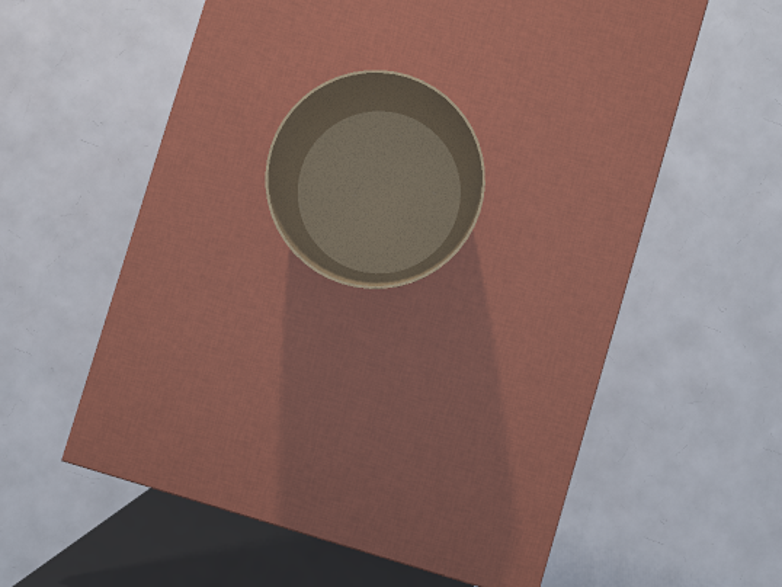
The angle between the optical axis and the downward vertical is 1 deg.
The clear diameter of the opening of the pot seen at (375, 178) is 20.5 cm.
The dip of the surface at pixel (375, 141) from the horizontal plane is 0 deg.
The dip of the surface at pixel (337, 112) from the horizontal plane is 76 deg.
